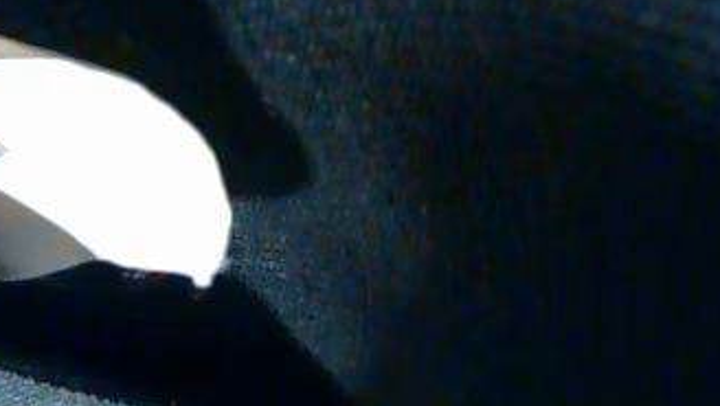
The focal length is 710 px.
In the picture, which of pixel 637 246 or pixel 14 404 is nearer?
pixel 637 246

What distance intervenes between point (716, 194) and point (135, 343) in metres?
0.071

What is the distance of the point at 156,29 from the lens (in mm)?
76

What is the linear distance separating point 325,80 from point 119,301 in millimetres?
42

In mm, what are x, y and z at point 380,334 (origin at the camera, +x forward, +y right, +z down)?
(83, 2, 16)

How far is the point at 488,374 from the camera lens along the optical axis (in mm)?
81

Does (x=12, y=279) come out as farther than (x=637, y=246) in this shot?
Yes

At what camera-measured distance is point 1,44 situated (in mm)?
82

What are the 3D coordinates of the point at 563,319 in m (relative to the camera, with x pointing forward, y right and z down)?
(0.077, 0.022, 0.013)

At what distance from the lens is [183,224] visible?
8.3 cm

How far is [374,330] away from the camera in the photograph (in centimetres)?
8.2

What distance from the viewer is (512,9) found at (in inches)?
2.60

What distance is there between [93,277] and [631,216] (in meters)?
0.064

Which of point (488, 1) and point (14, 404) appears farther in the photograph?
point (14, 404)

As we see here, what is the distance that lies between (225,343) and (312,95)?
35 millimetres

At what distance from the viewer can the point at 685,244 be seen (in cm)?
7.1

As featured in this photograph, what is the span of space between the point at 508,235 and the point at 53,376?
2.52 inches

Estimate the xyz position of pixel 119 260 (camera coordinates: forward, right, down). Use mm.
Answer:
(88, -30, 7)

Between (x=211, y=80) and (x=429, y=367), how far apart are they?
4.0 cm

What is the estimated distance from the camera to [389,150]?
0.073 metres

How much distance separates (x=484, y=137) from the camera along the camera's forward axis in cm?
7.1
